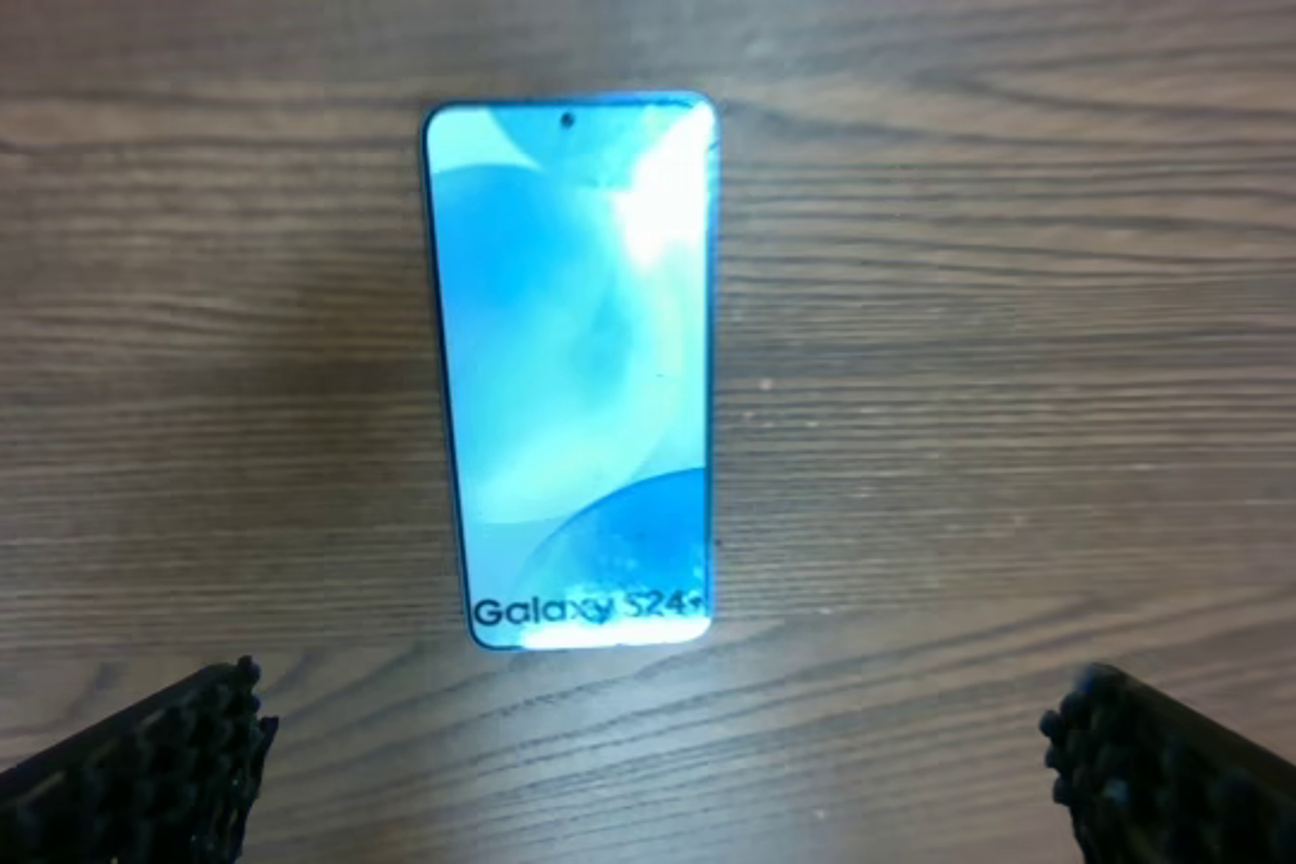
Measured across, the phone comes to 74 millimetres.
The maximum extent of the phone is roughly 157 millimetres.
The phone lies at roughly 217 millimetres from the camera.
